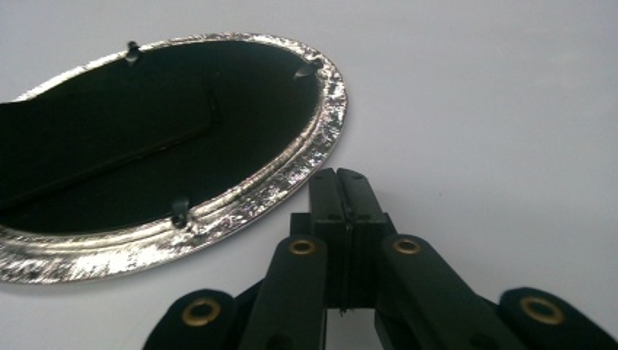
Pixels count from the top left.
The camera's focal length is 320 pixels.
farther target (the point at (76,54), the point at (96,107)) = The point at (76,54).
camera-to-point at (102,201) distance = 125 millimeters.
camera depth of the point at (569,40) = 179 millimeters.
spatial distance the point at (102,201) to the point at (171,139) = 37 millimeters.
